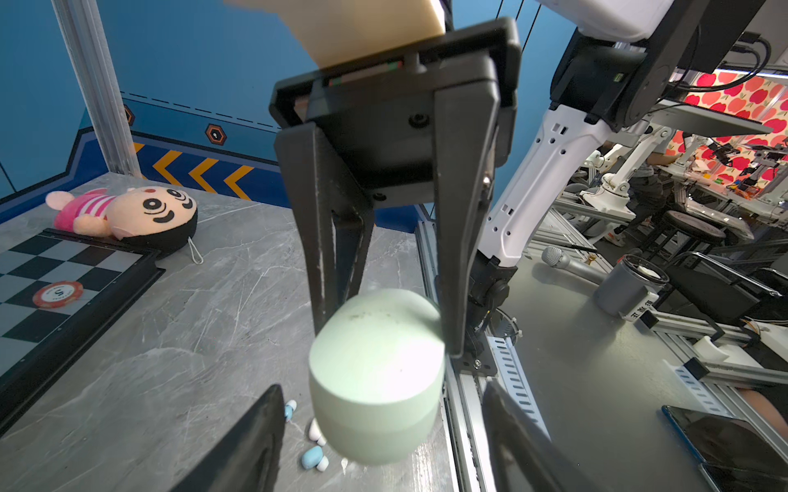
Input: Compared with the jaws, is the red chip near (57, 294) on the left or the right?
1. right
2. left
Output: 2
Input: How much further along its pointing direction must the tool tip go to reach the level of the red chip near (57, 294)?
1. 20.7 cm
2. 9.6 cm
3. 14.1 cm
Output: 1
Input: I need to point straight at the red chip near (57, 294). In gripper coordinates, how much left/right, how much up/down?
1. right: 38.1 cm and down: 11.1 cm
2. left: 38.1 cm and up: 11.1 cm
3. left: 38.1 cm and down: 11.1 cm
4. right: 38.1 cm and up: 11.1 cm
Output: 3
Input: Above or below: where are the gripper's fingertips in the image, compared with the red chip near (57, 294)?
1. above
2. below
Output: 2
